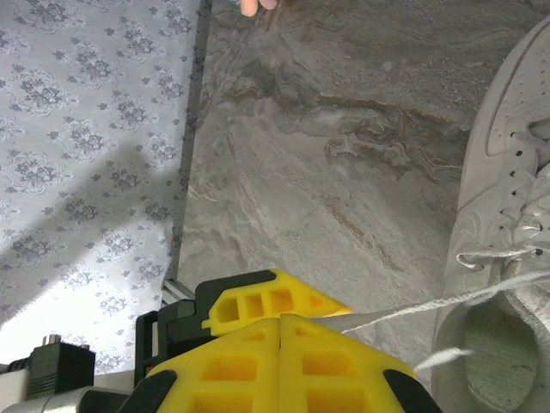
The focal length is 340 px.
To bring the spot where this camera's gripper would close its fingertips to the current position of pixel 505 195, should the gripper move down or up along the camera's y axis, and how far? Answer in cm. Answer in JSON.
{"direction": "up", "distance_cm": 4.2}

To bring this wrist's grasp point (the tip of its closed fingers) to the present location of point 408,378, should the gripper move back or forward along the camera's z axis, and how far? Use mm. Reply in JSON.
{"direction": "back", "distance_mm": 33}

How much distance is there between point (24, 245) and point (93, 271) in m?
0.112

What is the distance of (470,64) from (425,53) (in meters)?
0.044

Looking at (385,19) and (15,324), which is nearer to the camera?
(385,19)

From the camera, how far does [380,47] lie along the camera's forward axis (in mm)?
346

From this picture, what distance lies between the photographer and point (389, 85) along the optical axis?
13.30 inches

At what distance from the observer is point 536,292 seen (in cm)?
17.0

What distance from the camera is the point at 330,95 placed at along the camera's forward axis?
0.391 m

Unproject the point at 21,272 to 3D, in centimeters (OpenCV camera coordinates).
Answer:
(-38.8, 9.9, 50.5)

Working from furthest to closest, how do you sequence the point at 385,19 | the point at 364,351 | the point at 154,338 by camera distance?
1. the point at 385,19
2. the point at 154,338
3. the point at 364,351

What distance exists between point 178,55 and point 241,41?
162 millimetres

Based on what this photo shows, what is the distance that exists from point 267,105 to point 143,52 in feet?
0.880

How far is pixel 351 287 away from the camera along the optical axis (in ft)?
1.199

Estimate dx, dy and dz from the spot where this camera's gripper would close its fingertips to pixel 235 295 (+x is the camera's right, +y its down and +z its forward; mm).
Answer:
(-20, 6, 64)

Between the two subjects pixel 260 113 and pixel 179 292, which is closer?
pixel 260 113

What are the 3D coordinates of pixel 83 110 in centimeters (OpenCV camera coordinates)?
(-30.3, -15.2, 52.4)

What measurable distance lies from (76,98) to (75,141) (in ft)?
0.216

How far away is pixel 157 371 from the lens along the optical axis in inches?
2.55

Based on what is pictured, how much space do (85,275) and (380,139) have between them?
524 mm

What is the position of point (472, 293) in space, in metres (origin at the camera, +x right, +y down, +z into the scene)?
(0.111, 0.049, 0.189)

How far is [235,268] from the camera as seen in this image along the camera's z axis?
0.513m

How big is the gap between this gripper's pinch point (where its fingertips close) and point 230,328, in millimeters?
63

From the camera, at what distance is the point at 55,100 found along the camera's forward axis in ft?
1.624

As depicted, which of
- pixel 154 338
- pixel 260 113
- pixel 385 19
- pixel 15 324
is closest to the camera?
pixel 154 338

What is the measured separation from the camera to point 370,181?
0.351m

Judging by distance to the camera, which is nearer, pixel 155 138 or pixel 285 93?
pixel 285 93
